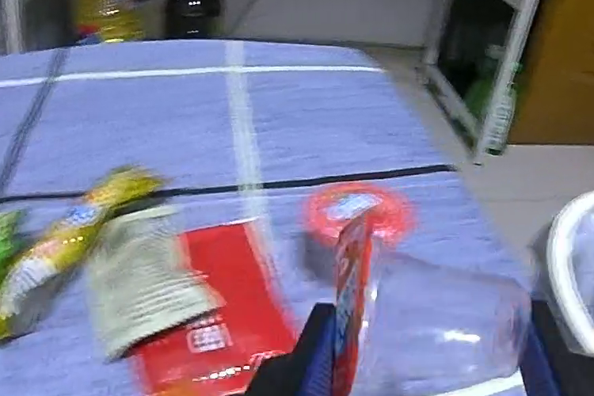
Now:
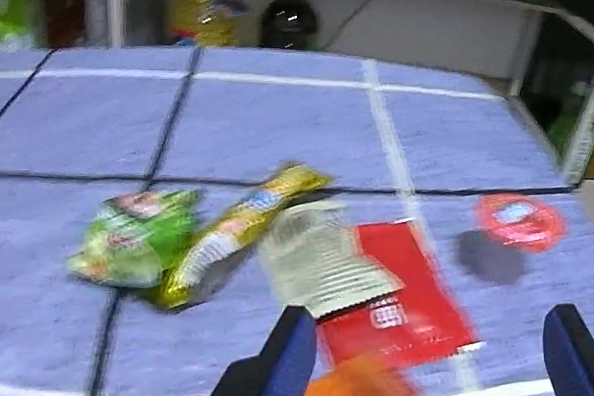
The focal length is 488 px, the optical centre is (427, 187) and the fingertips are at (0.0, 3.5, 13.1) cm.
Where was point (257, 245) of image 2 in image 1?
[82, 264]
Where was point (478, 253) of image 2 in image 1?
[317, 255]
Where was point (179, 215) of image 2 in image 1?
[4, 239]
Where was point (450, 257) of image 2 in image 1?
[292, 259]
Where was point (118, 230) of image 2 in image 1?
out of view
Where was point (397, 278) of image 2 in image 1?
[216, 293]
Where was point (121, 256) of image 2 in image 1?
out of view
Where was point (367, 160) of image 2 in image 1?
[216, 153]
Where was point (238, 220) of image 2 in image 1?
[55, 240]
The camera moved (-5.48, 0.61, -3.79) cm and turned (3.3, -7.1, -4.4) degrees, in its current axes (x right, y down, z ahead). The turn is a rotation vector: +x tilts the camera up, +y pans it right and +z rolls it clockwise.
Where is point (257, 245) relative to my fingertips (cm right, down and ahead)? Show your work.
Same point in image 1: (82, 264)
Lens distortion: too large to triangulate
Estimated depth ≈ 25.1 cm
Right of the camera ≈ -9.2 cm
Down from the camera ≈ 3.1 cm
From the fingertips = (right, down, depth) - fingertips = (-9.2, 3.1, 25.1) - (0.0, 3.5, 13.1) = (-9.2, -0.4, 12.0) cm
Between the fingers? no
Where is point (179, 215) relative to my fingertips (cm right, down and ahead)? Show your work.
Same point in image 1: (4, 239)
Lens distortion: too large to triangulate
Estimated depth ≈ 21.9 cm
Right of the camera ≈ -12.3 cm
Down from the camera ≈ 1.4 cm
From the fingertips = (right, down, depth) - fingertips = (-12.3, 1.4, 21.9) - (0.0, 3.5, 13.1) = (-12.3, -2.1, 8.8) cm
Between the fingers? no
